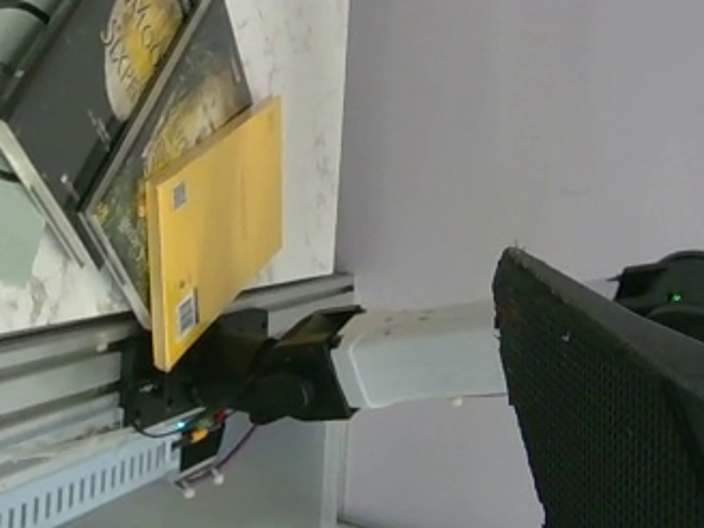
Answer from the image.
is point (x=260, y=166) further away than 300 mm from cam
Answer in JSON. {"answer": true}
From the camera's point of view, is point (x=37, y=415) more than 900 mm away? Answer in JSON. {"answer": false}
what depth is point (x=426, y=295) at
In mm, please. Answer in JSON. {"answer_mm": 949}
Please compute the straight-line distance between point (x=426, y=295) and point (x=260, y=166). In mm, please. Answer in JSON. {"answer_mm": 307}
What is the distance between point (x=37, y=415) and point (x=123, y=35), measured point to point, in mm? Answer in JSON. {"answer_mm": 254}
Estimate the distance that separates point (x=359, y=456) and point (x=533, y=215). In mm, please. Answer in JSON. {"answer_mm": 335}
